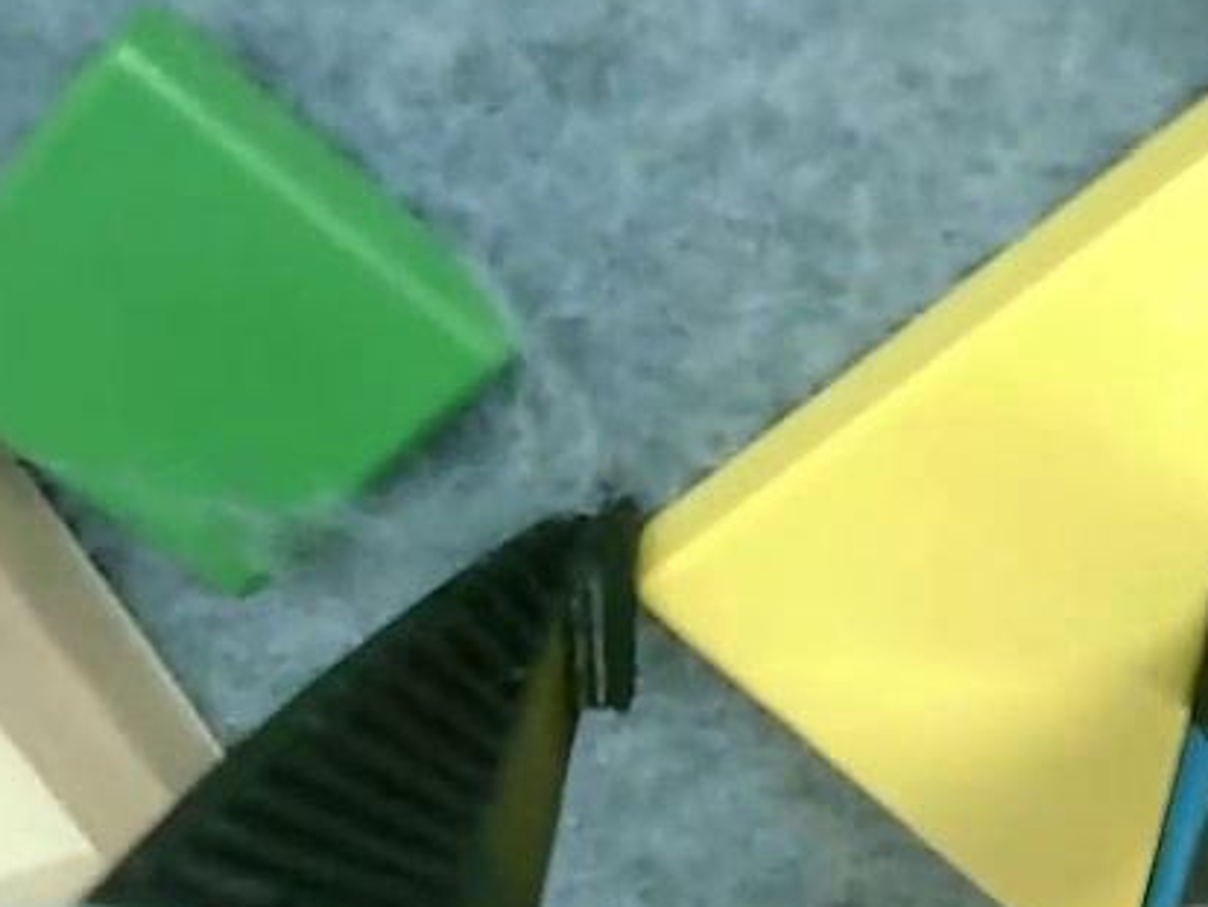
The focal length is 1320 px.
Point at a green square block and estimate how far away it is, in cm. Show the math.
Pixel: (197, 305)
Opposite edges: (6, 167), (371, 479)
Span in the image = √((371 - 6)² + (479 - 167)²) = 480 px
Real span ≈ 3.4 cm
Distance from the camera = focal length × real span / span in the image = 1320 × 3.4 / 480 = 9.3 cm
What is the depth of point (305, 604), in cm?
11.8
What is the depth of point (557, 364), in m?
0.11
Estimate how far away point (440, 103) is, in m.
0.10
